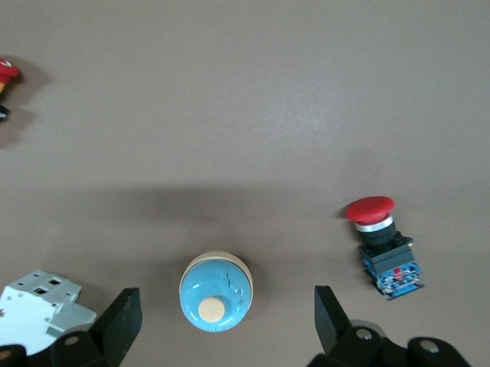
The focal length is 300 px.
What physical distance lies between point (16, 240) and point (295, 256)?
0.249m

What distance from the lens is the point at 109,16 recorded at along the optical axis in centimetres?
24.3

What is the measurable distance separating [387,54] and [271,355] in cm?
28.4

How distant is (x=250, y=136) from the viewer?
252mm

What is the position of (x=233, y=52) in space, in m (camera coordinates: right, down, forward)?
(-0.011, -0.110, 0.245)

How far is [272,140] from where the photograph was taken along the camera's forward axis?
252 millimetres

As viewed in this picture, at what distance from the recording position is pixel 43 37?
245 mm

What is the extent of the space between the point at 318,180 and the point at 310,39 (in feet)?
0.385

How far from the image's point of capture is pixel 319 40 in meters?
0.244

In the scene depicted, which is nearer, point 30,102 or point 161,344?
point 30,102

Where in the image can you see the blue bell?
(217,292)

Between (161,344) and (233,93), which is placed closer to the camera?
(233,93)

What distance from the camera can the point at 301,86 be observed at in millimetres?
247

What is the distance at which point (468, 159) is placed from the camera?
9.91 inches

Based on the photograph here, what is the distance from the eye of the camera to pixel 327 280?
26.3cm

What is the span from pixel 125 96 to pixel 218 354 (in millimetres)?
246

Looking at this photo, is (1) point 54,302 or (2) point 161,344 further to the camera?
(2) point 161,344

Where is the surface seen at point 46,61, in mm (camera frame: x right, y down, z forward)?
(-168, -103, 247)
